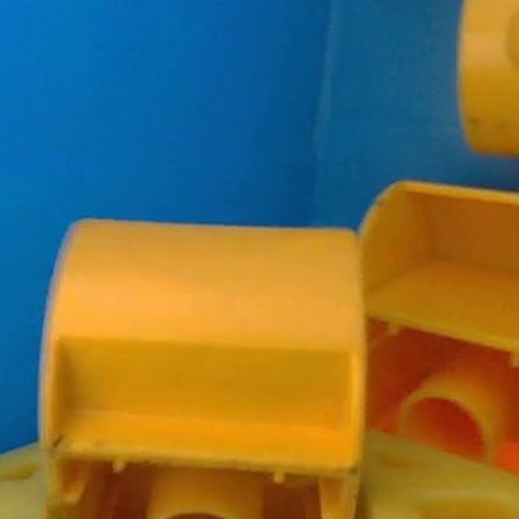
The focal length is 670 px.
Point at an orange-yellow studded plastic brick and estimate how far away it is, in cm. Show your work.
Pixel: (202, 369)
Edge pixels: (41, 419), (361, 419)
Span in pixels = 361 - 41 = 320 px
Real span ≈ 3.0 cm
Depth = focal length * real span / span in pixels = 670 * 3.0 / 320 = 6.3 cm
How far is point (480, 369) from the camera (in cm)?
9.0
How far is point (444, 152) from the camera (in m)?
0.12
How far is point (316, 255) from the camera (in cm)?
6.7
